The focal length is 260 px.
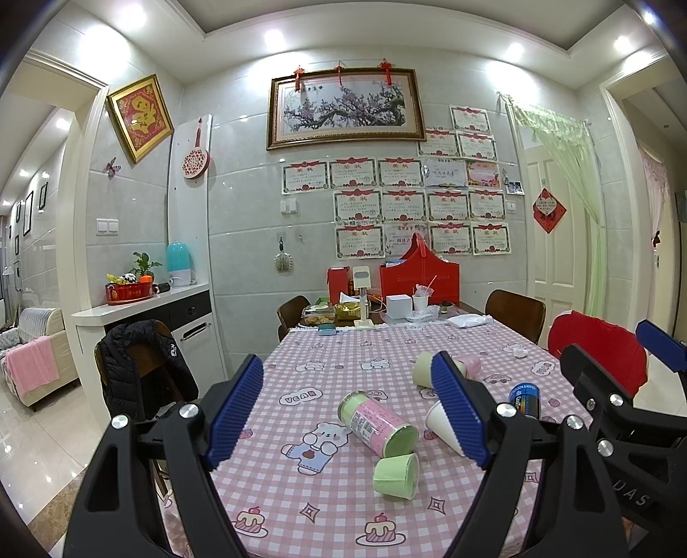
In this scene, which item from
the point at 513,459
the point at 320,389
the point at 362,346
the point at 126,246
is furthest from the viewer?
the point at 126,246

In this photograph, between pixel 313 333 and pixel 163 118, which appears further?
pixel 163 118

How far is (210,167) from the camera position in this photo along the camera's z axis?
1480mm

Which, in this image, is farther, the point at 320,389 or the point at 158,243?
the point at 158,243

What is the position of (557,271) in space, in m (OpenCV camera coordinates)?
(1.972, -0.138, 1.884)

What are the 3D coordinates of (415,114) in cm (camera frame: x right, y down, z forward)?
(43.5, -106.6, 135.6)

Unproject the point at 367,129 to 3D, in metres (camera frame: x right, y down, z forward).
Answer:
(0.132, -0.939, 1.393)

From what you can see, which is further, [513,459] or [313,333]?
[313,333]

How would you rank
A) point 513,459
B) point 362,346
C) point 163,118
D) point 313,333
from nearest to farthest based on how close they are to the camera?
point 513,459, point 362,346, point 313,333, point 163,118

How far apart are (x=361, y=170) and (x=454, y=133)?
65.9 centimetres

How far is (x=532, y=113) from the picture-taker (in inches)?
49.85

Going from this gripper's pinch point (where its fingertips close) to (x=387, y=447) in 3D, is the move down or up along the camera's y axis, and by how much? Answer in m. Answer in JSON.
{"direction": "down", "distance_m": 0.188}

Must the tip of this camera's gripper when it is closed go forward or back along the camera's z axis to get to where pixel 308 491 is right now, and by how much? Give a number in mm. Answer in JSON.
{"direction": "forward", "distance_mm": 149}

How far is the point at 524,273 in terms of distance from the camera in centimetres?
147.2

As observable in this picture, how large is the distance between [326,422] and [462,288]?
1320mm

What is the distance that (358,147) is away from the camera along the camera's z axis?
142.4 cm

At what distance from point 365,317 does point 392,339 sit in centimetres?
19.8

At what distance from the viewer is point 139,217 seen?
1224 millimetres

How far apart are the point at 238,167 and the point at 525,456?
1791 millimetres

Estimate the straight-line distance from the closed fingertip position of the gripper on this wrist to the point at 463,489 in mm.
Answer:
310

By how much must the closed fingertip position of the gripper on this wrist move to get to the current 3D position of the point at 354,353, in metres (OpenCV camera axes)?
(0.029, 0.167, 0.647)

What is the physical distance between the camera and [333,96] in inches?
53.74

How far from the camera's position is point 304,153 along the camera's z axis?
1.445m

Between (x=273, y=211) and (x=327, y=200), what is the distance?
0.331 meters

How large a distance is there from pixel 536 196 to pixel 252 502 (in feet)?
9.306

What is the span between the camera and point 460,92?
1318 mm

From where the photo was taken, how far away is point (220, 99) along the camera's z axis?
1404 millimetres
